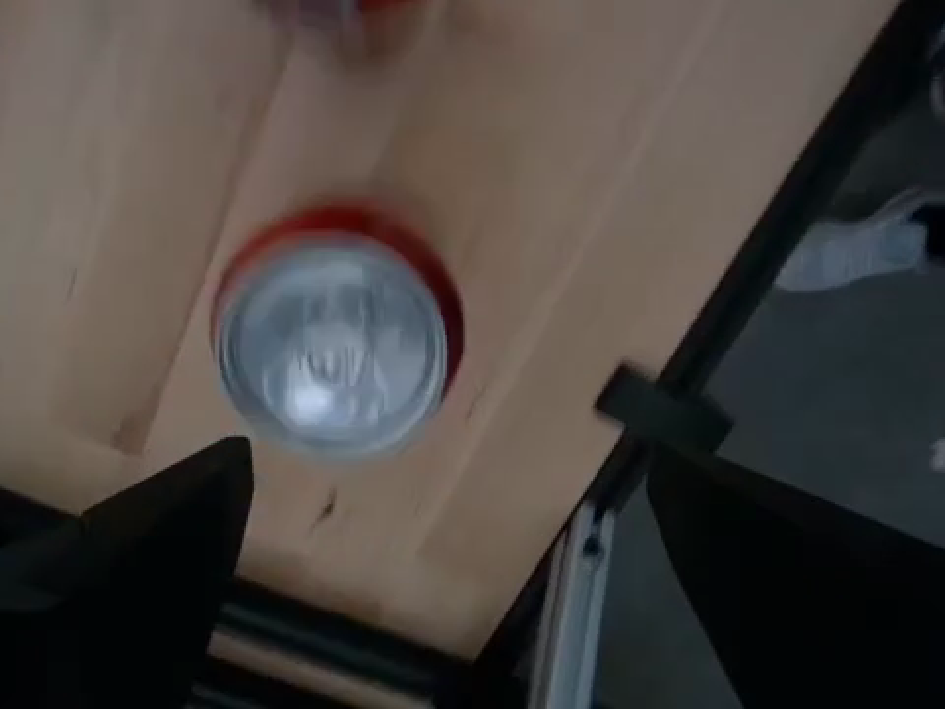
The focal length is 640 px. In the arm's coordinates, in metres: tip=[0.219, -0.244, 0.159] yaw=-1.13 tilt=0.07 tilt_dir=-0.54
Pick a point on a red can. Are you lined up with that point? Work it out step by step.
Red can: pixel (335, 355)
Going straight down, the gripper lands at: (430, 385)
Offset right in the image ≈ -0.022 m
Offset up in the image ≈ 0.008 m
Image right, in the arm's axes = (cos(yaw), sin(yaw)) = (cos(-1.13), sin(-1.13)) = (0.427, -0.904)
Image up, in the arm's axes = (-sin(yaw), cos(yaw)) = (0.904, 0.427)
Move = offset right · image right + offset up · image up = -0.022 · (0.427, -0.904) + 0.008 · (0.904, 0.427) = (-0.002, 0.023) m
Target = tip + move = (0.219, -0.244) + (-0.002, 0.023) = (0.217, -0.221) m
Length of the move = √((-0.002)² + 0.023²) = 0.023 m
Lined up (within 0.02 m)? 0.023 ≥ 0.02, so no
